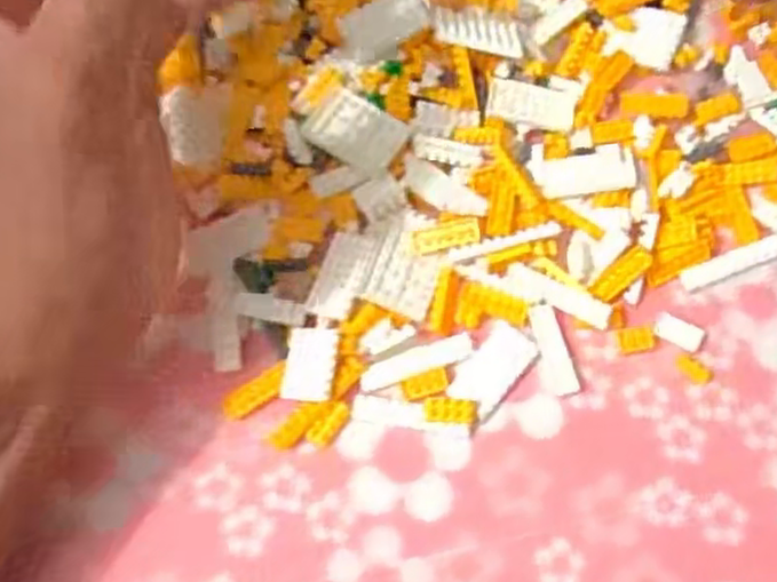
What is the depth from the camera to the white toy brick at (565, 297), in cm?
29.2
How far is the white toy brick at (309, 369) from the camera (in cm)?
28.2
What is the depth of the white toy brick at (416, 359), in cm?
28.7
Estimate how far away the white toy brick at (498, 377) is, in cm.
28.6
